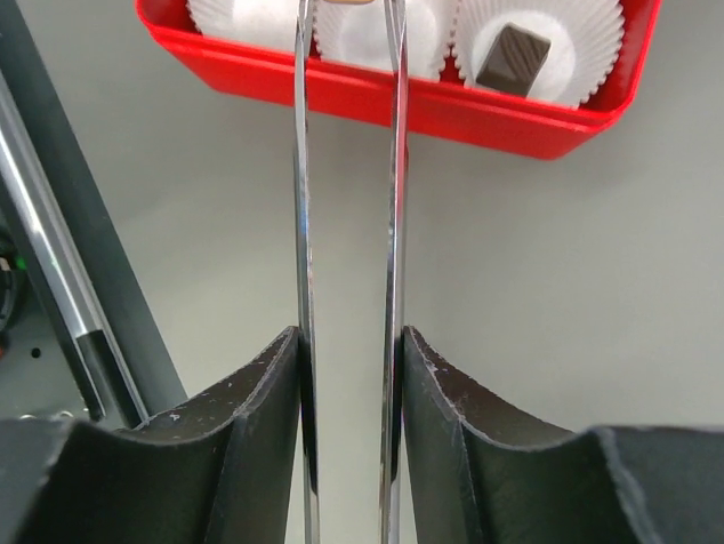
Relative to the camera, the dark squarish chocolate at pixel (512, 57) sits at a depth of 21 cm.
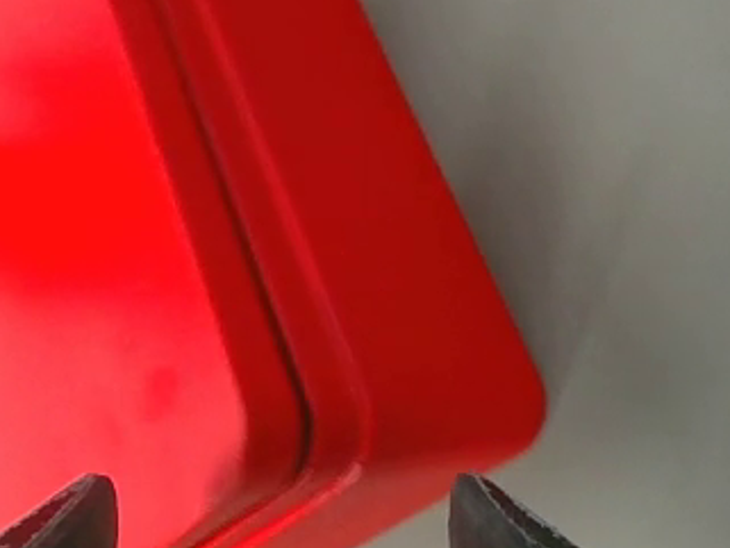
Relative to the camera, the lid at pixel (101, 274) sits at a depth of 19 cm.
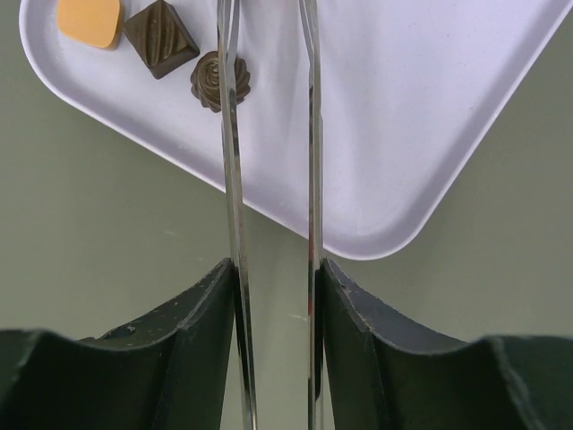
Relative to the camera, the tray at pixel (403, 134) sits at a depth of 19 cm.
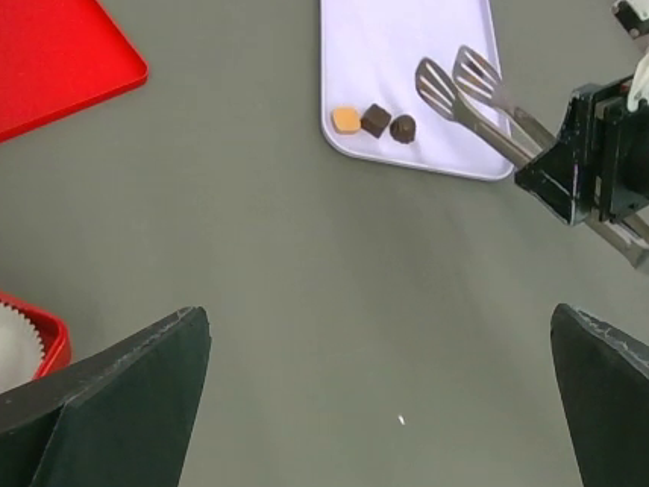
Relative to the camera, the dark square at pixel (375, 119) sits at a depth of 60 cm.
